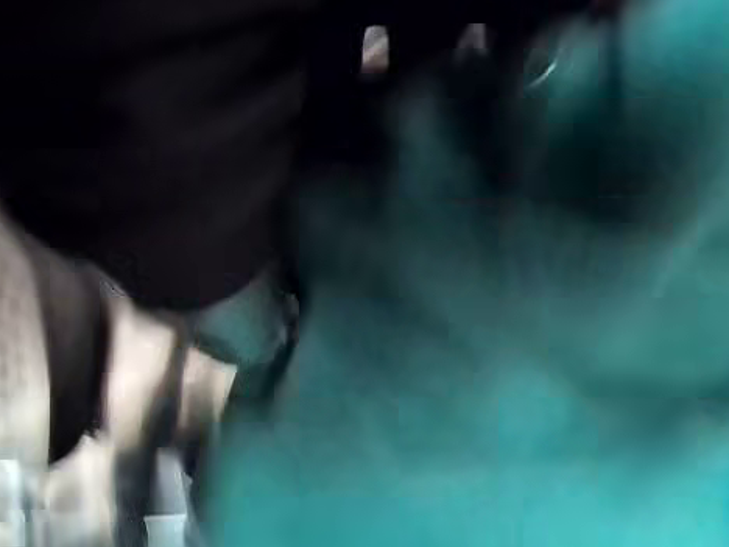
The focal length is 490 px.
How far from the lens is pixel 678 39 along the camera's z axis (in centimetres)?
7.2

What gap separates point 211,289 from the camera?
73 millimetres

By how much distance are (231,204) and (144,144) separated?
0.013 metres

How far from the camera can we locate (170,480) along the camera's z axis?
10.4 centimetres

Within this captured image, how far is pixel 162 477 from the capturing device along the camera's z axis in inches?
4.15

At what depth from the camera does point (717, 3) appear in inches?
2.76

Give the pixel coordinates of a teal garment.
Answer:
[602, 415]

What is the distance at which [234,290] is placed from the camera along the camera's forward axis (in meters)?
0.074

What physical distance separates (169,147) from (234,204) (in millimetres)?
12

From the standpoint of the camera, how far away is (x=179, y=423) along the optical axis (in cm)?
10.8

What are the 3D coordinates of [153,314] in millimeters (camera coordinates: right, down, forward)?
(-32, 6, 76)

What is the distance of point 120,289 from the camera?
0.073 m

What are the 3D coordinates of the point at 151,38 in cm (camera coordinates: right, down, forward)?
(-1.9, -2.1, 4.6)

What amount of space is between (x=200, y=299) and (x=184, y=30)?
0.038m
